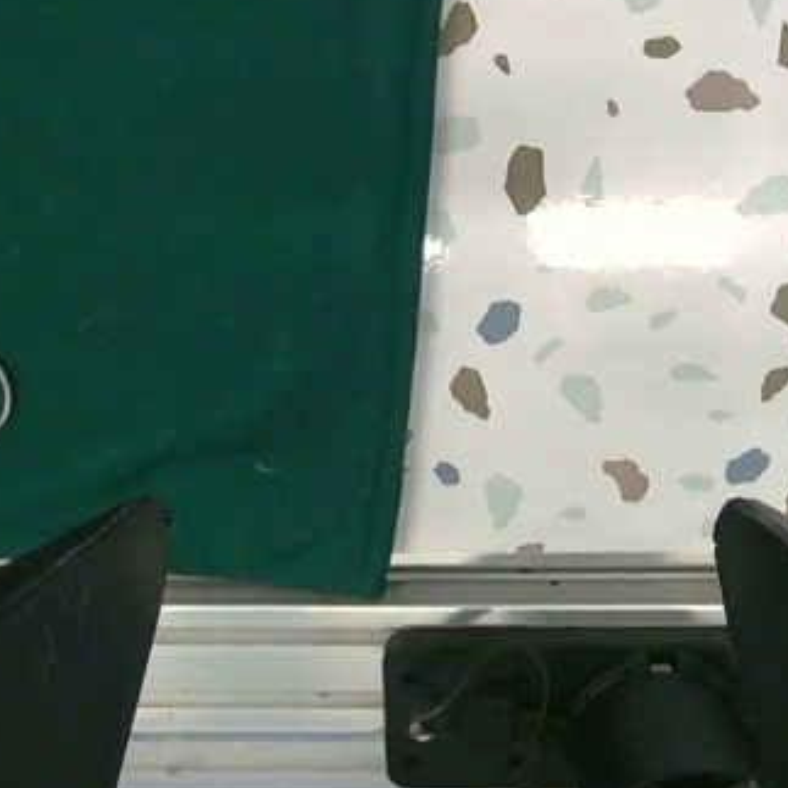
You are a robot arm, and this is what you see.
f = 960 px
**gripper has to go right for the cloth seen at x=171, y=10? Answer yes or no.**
no

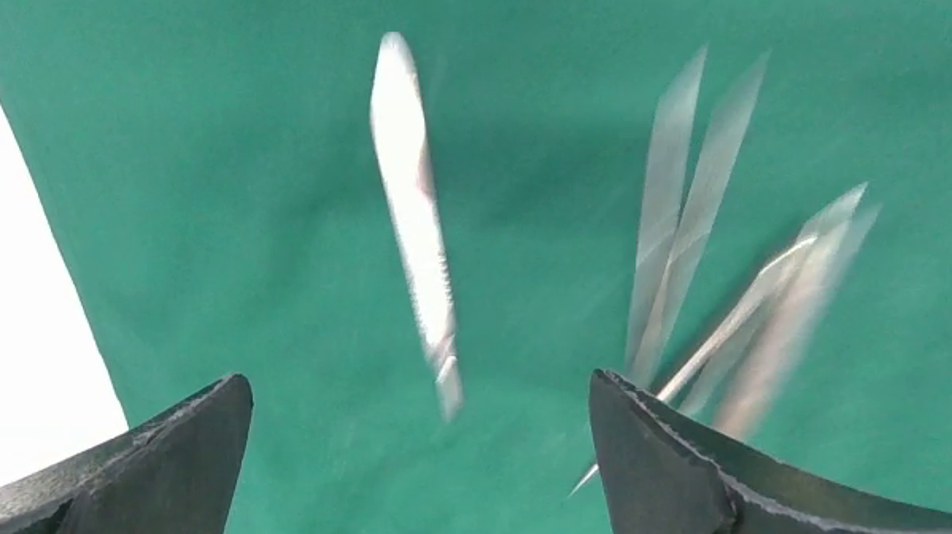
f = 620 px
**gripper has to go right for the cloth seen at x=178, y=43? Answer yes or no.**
no

